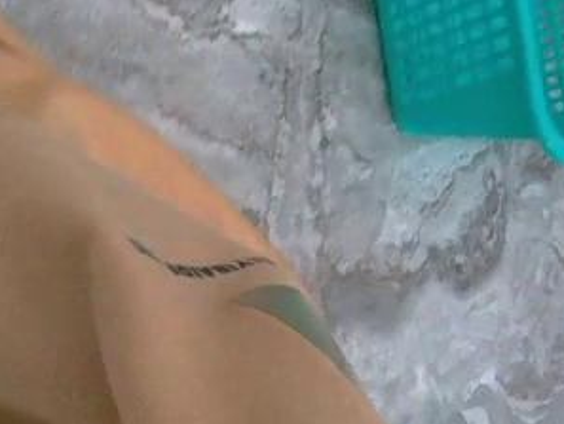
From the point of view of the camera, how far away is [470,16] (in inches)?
15.55

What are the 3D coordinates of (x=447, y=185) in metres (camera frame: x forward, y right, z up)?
(0.493, 0.107, 0.017)

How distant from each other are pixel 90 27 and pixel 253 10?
0.101 m

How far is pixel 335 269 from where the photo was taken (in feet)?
1.309

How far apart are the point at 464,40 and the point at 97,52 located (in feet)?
0.642

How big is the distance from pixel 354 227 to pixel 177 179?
0.134m

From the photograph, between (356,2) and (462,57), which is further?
(356,2)

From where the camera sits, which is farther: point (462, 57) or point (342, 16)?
point (342, 16)

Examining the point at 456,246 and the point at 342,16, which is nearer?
the point at 342,16

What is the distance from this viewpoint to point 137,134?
0.305 metres

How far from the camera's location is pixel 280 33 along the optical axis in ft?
1.290

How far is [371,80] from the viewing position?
0.447m

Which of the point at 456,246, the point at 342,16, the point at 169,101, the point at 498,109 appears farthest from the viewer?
the point at 456,246

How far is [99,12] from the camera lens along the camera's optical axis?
31.2 centimetres

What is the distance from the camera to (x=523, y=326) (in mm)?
542

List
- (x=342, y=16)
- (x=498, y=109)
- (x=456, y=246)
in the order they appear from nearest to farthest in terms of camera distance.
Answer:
(x=498, y=109) < (x=342, y=16) < (x=456, y=246)

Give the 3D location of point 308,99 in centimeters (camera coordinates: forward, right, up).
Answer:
(40.2, 1.4, 5.9)

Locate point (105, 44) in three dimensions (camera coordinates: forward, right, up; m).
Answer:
(0.311, -0.074, 0.070)

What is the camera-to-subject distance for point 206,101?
34.8cm

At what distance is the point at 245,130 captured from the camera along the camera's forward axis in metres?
0.365

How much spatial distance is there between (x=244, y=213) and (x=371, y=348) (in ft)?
0.387

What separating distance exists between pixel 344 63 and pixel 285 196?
9.8 cm

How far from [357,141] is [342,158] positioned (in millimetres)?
19
